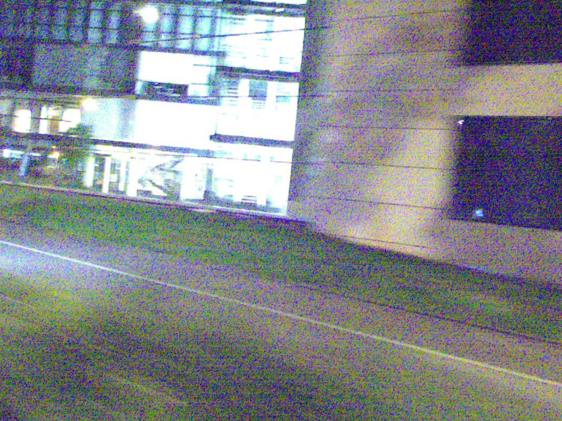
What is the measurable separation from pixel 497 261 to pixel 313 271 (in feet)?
16.6

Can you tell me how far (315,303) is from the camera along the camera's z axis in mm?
7457

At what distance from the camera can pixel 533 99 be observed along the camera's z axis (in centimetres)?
1167

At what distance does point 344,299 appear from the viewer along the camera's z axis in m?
7.92

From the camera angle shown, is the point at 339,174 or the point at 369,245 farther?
the point at 339,174

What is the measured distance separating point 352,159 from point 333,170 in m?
0.53

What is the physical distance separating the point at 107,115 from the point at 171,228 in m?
32.4

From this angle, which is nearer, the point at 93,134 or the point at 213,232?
the point at 213,232

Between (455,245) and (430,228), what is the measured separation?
65cm

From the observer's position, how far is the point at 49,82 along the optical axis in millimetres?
41276

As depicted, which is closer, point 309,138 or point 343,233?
point 343,233

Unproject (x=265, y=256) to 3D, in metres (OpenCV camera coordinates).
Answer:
(-0.26, 0.75, 9.49)

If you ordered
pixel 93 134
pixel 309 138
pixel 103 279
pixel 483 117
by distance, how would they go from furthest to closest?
pixel 93 134 > pixel 309 138 > pixel 483 117 > pixel 103 279

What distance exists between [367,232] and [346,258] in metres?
4.12

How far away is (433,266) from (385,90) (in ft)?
14.8

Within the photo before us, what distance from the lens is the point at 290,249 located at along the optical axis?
985 centimetres

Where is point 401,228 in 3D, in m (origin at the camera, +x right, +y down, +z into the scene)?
(2.76, 0.39, 13.02)

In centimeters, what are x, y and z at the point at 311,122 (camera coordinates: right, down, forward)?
(90, -255, 1676)

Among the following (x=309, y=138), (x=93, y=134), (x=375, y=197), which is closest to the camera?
(x=375, y=197)

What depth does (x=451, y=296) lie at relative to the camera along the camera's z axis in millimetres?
7969

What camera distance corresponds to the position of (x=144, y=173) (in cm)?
4071

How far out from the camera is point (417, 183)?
506 inches

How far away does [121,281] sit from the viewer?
746 centimetres
